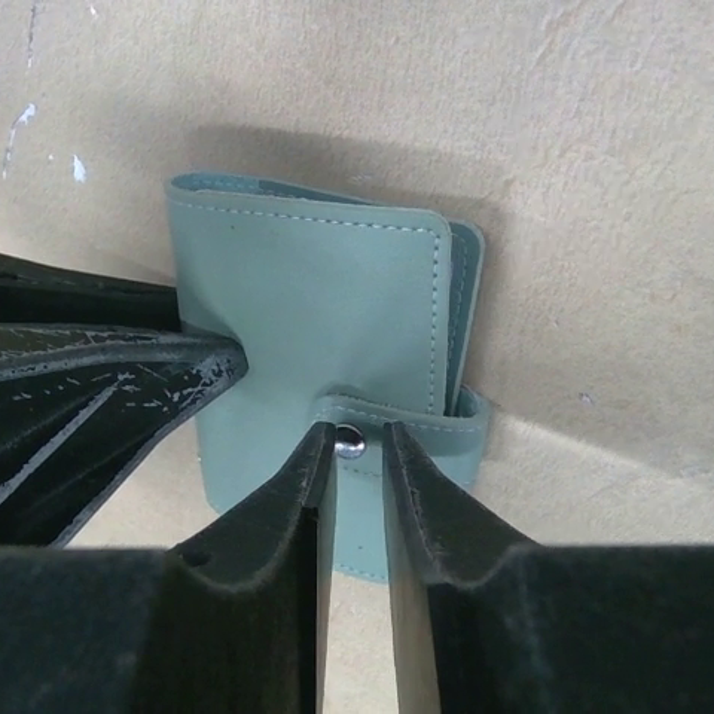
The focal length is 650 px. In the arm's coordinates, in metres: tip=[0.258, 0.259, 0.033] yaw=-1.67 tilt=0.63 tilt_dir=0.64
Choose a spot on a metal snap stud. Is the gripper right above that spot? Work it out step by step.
Metal snap stud: at (350, 442)
Where the gripper would land: (365, 425)
Offset right in the picture ≈ -0.002 m
Offset up in the picture ≈ -0.005 m
Picture right, in the arm's axes = (cos(yaw), sin(yaw)) = (cos(-1.67), sin(-1.67)) = (-0.099, -0.995)
Picture up, in the arm's axes = (-sin(yaw), cos(yaw)) = (0.995, -0.099)
Move = offset right × picture right + offset up × picture up = -0.002 × (-0.099, -0.995) + (-0.005) × (0.995, -0.099) = (-0.005, 0.002) m
Goal = tip + move = (0.258, 0.259) + (-0.005, 0.002) = (0.253, 0.261) m
Length of the move = √((-0.005)² + 0.002²) = 0.005 m
Lined up (within 0.02 m)? 0.005 < 0.02, so yes
